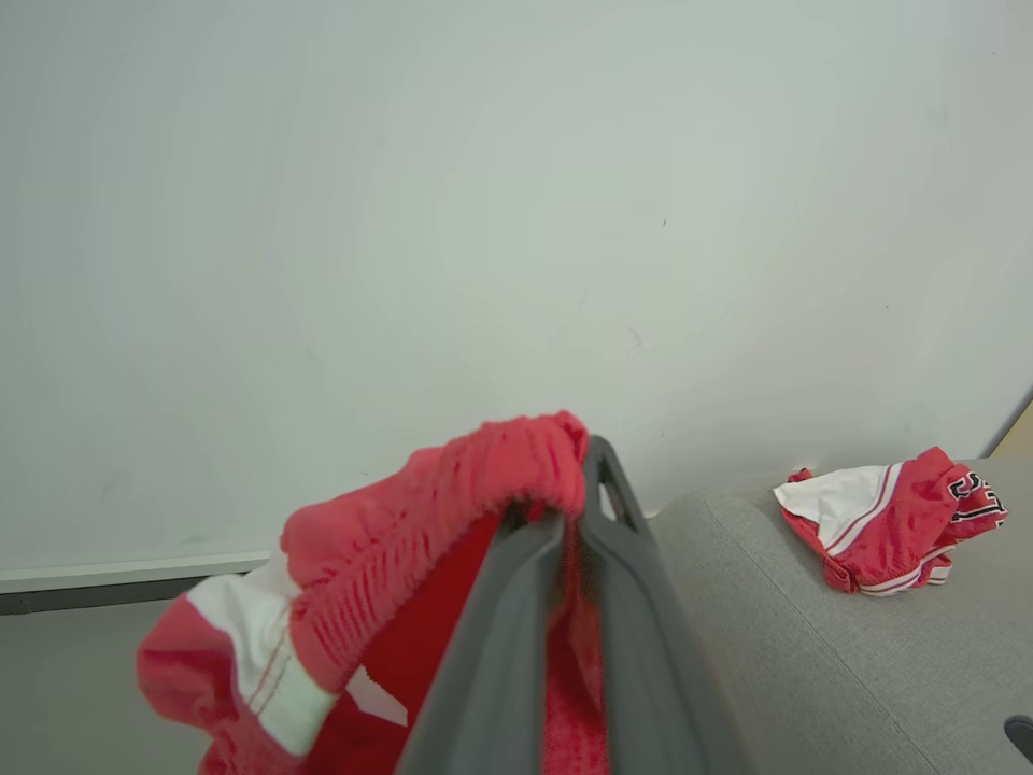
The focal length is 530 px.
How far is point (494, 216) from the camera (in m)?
0.605
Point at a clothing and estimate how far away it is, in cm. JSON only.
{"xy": [881, 518], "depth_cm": 55.5}
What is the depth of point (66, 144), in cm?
42.2
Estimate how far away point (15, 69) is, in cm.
38.5
